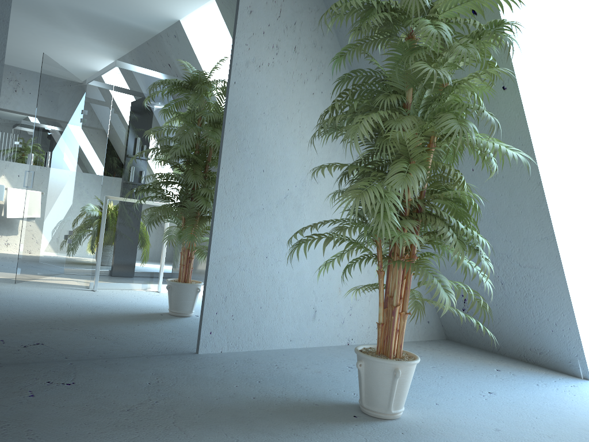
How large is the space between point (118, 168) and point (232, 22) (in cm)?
106

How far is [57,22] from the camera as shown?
2.35m

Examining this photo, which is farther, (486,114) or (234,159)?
(234,159)

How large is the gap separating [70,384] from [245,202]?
1.32 m

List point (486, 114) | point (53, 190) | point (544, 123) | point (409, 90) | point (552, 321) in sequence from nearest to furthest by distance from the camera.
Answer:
1. point (486, 114)
2. point (409, 90)
3. point (53, 190)
4. point (544, 123)
5. point (552, 321)

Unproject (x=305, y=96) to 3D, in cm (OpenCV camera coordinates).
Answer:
(7, -78, 319)

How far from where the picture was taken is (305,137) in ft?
10.5

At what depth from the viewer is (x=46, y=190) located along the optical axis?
2.36m

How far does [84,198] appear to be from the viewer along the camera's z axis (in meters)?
2.46

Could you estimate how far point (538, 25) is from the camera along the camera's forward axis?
2.68 m

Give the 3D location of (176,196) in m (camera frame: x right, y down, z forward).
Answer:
(-0.63, -0.13, 2.74)

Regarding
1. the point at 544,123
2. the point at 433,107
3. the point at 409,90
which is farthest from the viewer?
the point at 544,123

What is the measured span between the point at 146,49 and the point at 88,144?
1.90 feet

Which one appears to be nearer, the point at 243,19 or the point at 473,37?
the point at 473,37

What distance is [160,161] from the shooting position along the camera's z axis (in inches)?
105

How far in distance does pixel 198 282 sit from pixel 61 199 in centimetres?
84

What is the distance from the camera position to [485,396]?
266cm

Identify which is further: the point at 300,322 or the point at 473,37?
the point at 300,322

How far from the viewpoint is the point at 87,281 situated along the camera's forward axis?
249cm

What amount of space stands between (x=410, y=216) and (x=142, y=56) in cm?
157

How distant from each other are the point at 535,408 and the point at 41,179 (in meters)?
2.63

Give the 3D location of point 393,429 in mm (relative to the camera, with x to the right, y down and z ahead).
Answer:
(397, 837, 2053)

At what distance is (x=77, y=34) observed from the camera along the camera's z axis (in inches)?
94.5
